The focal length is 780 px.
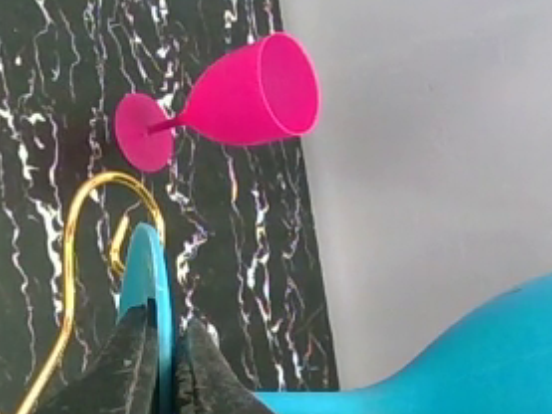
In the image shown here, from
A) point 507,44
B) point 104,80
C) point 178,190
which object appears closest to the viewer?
point 104,80

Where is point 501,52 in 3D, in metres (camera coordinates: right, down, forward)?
(0.234, -0.162, 0.860)

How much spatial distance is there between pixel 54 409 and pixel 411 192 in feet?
2.754

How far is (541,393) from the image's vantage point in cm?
16.0

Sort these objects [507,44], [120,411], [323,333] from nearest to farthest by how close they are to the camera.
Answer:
[120,411], [507,44], [323,333]

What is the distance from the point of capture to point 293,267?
889 millimetres

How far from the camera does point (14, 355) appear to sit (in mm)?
562

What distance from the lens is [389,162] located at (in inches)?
36.51

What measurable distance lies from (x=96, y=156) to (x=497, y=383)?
0.546m

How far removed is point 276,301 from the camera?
2.783 feet

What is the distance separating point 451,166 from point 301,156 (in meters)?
0.171

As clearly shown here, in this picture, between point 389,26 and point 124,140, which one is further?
point 389,26

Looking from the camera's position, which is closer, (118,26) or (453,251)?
(118,26)

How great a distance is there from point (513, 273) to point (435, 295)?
8.9 centimetres

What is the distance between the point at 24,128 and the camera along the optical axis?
60.7cm

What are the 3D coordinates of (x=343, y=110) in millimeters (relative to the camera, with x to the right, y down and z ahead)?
(79, -116, 964)

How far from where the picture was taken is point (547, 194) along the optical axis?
32.71 inches

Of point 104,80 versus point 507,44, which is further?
point 507,44

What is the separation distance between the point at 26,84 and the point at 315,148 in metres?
0.434

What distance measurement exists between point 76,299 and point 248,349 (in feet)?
0.759

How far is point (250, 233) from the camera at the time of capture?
2.725 feet

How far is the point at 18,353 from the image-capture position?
56.4 cm

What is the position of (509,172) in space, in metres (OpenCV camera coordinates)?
(0.241, -0.036, 0.852)
